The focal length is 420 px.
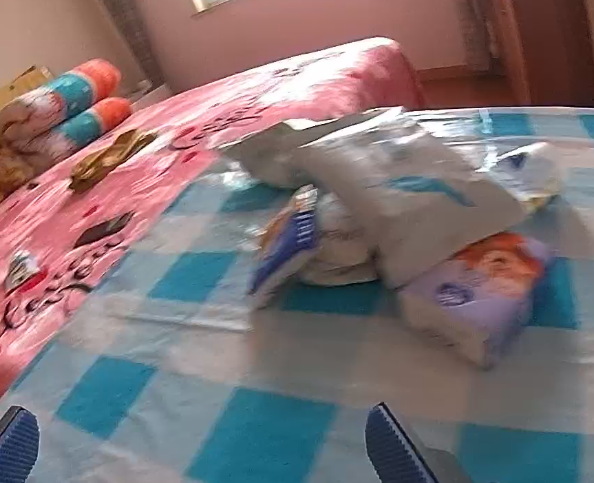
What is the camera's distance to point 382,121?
0.279 meters

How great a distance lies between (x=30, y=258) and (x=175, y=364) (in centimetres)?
74.0

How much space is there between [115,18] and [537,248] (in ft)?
10.965

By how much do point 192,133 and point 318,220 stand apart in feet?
3.170

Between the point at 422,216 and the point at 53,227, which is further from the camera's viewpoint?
the point at 53,227

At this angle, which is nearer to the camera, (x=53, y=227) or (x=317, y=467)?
(x=317, y=467)

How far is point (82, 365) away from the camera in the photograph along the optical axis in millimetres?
252

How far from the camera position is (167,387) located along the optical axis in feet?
0.716

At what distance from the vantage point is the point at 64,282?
0.635 meters

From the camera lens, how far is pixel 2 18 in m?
2.067

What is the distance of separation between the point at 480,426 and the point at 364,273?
0.112 meters

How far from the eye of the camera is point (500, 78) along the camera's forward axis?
86.02 inches

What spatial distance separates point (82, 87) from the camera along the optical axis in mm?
1915

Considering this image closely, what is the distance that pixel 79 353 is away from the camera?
26.4 centimetres

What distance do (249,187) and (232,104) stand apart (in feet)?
3.125

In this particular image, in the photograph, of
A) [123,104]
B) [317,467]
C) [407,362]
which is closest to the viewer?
[317,467]

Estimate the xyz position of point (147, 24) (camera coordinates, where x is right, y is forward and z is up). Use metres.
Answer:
(-1.037, 2.801, 1.697)

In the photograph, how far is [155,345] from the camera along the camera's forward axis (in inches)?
9.90

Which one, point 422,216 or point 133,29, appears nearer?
point 422,216

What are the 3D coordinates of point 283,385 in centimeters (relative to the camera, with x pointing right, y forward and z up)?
(-0.5, 20.1, -7.0)

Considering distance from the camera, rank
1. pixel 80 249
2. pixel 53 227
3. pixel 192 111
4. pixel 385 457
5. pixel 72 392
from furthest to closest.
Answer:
pixel 192 111, pixel 53 227, pixel 80 249, pixel 72 392, pixel 385 457

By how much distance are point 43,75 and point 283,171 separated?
2.729 m

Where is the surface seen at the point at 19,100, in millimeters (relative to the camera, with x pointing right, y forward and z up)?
(-1303, 1675, 747)
